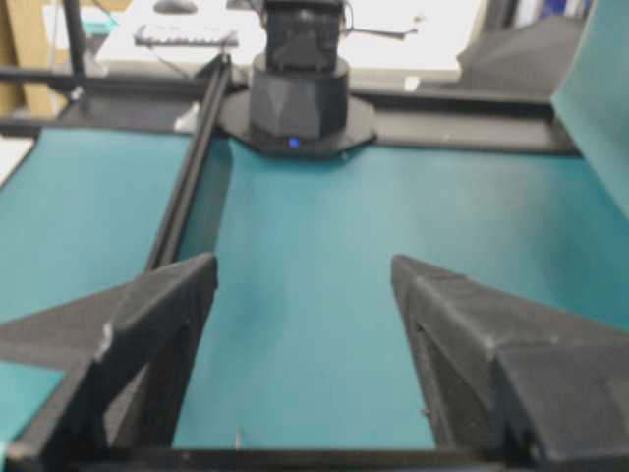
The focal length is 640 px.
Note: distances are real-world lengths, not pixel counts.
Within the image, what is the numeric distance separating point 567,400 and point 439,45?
168.4 cm

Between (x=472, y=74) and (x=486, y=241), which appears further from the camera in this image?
(x=472, y=74)

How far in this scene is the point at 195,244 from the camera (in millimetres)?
609

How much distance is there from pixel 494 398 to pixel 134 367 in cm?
5.6

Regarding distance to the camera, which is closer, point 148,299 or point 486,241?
point 148,299

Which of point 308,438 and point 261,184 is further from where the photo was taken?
point 261,184

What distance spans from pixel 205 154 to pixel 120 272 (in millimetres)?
187

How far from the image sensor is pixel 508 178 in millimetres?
767

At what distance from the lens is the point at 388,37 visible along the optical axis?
5.482ft

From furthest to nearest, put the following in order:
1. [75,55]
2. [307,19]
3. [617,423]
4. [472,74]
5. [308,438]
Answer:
[472,74] > [75,55] > [307,19] > [308,438] > [617,423]

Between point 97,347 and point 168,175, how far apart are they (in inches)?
25.27

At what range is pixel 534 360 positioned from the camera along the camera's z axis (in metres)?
0.086

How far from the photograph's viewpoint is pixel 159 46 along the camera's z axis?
132.8cm

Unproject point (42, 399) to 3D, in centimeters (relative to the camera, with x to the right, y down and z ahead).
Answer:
(-3.3, 1.9, 7.9)

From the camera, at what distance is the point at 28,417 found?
0.258 ft

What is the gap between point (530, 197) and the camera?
0.734 metres

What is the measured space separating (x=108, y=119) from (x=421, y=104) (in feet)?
1.424

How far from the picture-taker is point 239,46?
4.444 ft

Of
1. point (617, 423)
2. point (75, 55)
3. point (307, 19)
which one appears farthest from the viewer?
point (75, 55)

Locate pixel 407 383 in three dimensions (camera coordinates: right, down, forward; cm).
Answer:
(7.3, 10.4, 48.1)

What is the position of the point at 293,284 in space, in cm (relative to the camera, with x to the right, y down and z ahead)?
(-1.5, 3.5, 57.0)

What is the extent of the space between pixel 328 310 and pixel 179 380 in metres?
0.418

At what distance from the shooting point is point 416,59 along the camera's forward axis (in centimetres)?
154.1
